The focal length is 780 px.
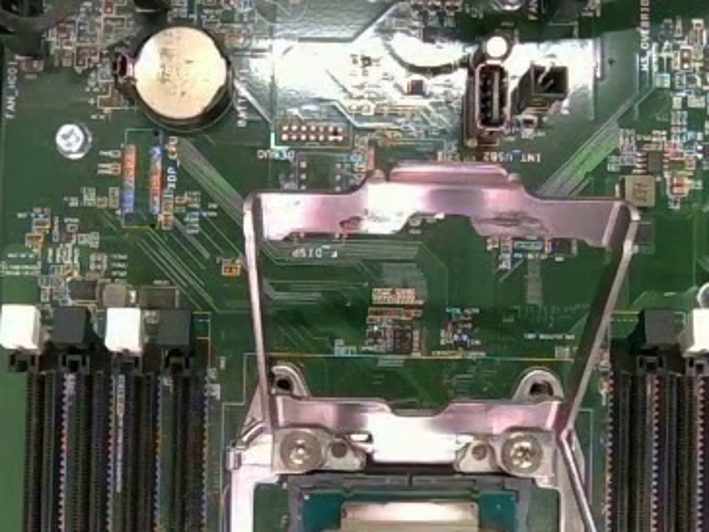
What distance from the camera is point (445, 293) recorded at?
168mm

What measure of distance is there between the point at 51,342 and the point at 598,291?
0.113 meters

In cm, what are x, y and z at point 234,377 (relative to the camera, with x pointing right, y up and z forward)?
(-2.6, -2.4, 16.7)

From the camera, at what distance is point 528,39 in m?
0.172

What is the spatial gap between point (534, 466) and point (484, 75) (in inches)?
3.26

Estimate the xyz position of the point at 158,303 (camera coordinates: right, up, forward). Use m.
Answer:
(-0.042, -0.008, 0.167)

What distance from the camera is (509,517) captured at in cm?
16.0

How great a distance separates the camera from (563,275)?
0.169 m

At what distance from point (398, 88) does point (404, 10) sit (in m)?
0.018

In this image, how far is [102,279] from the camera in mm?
168

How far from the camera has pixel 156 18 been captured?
17.1 cm

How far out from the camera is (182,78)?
164 mm

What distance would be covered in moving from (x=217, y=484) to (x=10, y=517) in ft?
0.145

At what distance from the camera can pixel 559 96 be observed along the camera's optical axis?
163 millimetres

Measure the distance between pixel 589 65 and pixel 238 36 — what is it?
0.078 meters

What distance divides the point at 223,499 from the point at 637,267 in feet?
0.338

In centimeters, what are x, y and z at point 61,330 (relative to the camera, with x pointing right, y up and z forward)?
(-5.7, -1.2, 15.0)

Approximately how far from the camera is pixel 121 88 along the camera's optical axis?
0.166 metres
